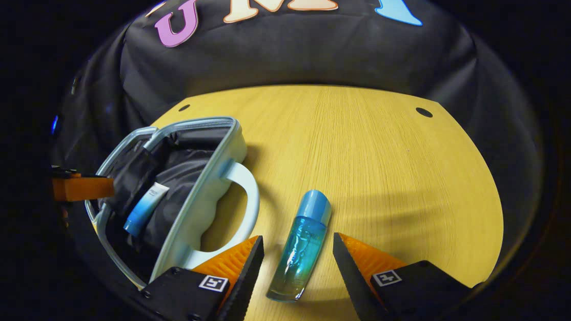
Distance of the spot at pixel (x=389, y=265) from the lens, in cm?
6.8 cm
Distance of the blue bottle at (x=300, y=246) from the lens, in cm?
13.7 cm
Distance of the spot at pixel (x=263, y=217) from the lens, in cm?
20.1 cm
